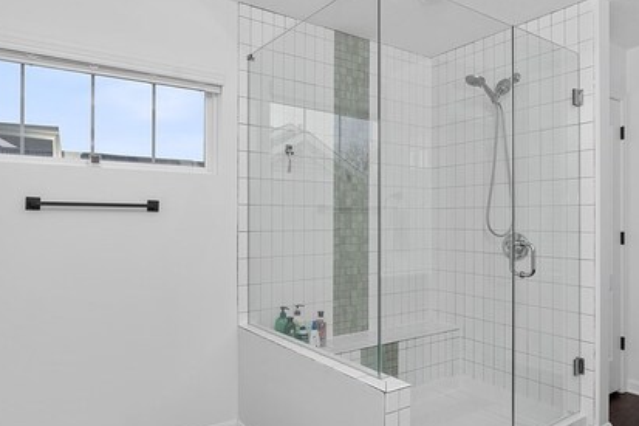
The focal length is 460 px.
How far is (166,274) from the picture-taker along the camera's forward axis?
234 centimetres

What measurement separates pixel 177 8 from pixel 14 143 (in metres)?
1.03

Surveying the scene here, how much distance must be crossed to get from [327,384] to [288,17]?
2058 mm

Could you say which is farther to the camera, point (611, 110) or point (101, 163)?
point (611, 110)

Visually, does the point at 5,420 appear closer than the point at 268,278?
Yes

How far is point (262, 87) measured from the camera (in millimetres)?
2526

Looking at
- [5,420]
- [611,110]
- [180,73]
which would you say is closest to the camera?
[5,420]

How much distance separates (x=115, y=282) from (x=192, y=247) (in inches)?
16.5

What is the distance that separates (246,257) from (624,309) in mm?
2671

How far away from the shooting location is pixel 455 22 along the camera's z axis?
90.1 inches

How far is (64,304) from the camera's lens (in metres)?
2.06

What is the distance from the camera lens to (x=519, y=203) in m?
2.46

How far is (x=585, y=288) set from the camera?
2.61 meters

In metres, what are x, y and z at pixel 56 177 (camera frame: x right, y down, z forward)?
(-1.19, -0.16, 2.04)

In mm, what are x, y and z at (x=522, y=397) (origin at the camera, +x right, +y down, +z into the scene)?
(1020, 933, 2388)

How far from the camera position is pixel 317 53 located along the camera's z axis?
2.29m

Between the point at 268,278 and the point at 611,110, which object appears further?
the point at 611,110

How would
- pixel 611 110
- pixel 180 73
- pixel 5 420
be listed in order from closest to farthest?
pixel 5 420 < pixel 180 73 < pixel 611 110

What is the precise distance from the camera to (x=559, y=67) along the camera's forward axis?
8.52ft

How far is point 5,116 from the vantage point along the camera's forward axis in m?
2.00

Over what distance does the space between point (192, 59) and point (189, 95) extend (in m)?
0.19

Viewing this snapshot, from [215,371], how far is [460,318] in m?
1.36

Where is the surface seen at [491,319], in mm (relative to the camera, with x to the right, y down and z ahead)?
(909, 570, 2514)
